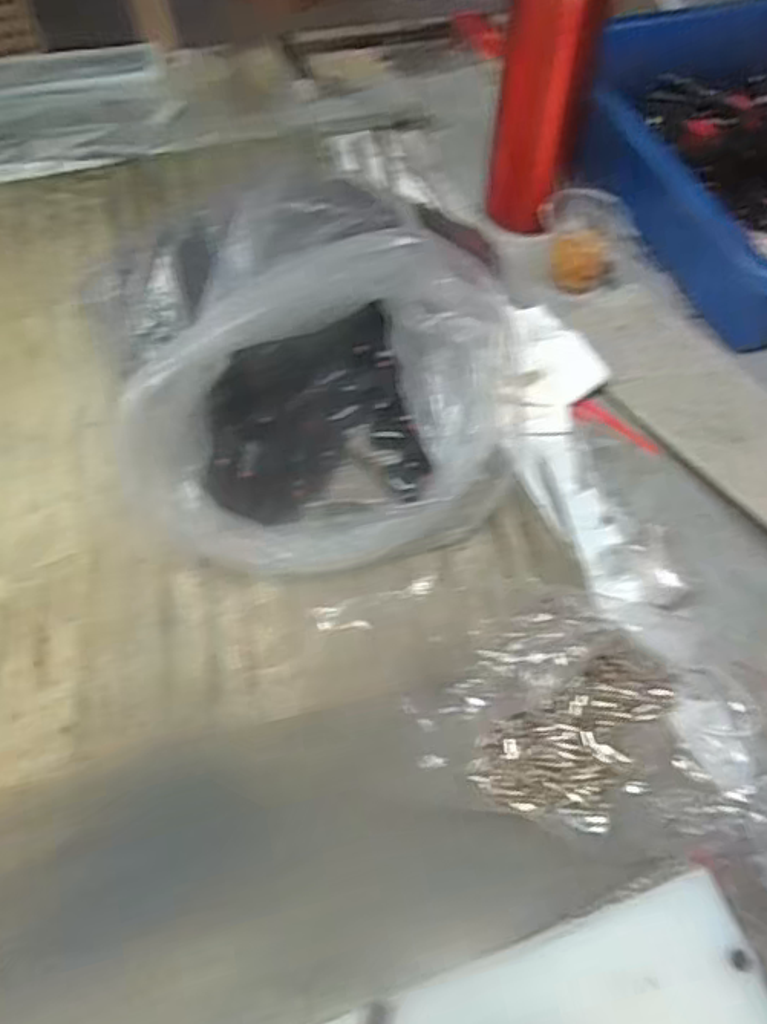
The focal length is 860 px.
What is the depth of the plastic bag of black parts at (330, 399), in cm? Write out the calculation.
Edges: (99, 337), (515, 337)
Real size: about 21.8 cm
Size in the image = 515 - 99 = 416 px
Distance = focal length * real size / size in the image = 860 * 21.8 / 416 = 45.1 cm
